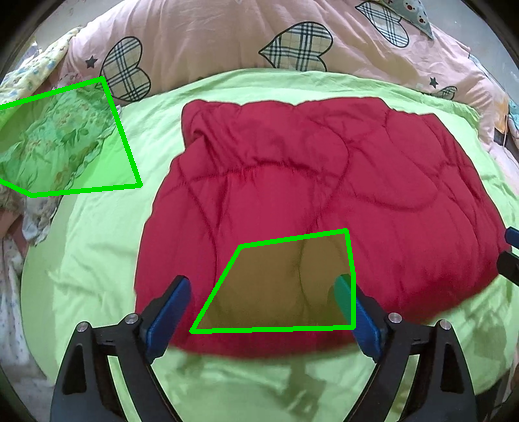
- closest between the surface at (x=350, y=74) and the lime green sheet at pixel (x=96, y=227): The lime green sheet at pixel (x=96, y=227).
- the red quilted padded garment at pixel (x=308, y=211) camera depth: 16.5 centimeters.
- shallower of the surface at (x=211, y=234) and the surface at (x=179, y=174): The surface at (x=211, y=234).
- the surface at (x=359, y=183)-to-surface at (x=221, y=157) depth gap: 3.5 centimeters.
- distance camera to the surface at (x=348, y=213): 15.6 centimeters.
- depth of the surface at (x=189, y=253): 14.9 centimeters.
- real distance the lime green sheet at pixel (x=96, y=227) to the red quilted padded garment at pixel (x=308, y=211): 36.2 centimeters.
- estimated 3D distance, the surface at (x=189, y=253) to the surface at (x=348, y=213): 13.2 centimeters.
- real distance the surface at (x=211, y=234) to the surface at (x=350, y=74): 56.7 centimeters.
